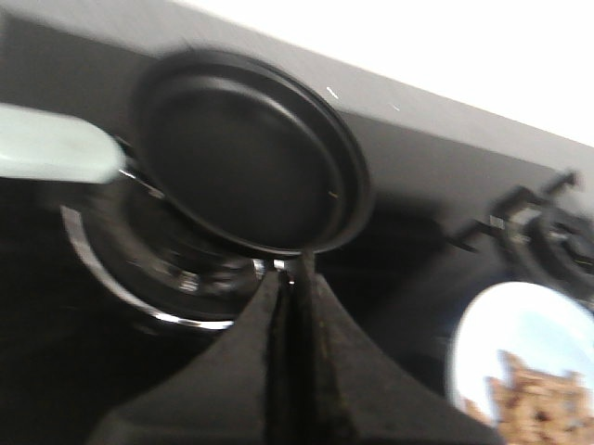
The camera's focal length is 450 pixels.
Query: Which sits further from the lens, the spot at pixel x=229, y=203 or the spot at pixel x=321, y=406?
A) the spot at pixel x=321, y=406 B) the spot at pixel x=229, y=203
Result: B
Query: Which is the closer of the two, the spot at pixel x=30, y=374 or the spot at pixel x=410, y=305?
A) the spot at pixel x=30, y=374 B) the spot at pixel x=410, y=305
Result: A
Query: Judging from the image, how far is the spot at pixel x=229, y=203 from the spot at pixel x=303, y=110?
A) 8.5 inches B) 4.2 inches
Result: B
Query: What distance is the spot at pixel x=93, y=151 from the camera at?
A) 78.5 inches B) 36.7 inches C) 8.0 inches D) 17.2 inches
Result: C
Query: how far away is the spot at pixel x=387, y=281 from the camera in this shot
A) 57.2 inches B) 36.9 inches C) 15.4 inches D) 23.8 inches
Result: C
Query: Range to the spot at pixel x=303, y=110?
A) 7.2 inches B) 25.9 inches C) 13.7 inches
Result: C
